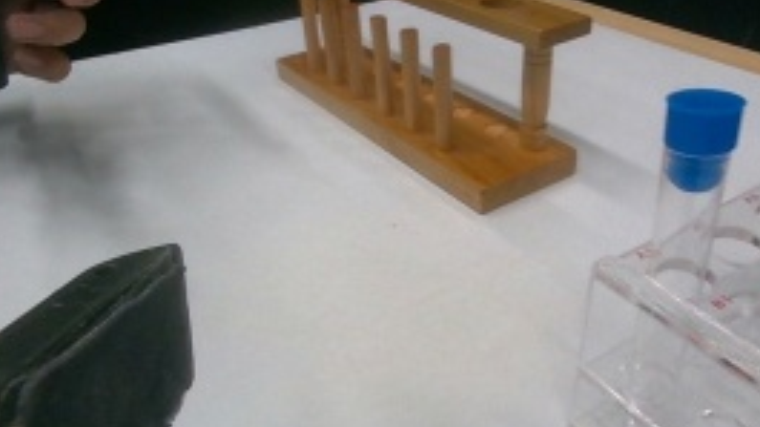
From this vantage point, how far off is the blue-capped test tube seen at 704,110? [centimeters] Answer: The camera is 13.1 cm from the blue-capped test tube seen at 704,110.
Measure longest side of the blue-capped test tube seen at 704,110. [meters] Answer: Estimated 0.051 m.
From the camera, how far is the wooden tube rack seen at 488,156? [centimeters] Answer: That's 33.1 cm.
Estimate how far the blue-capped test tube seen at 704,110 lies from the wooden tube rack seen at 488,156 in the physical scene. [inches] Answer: About 8.0 in.
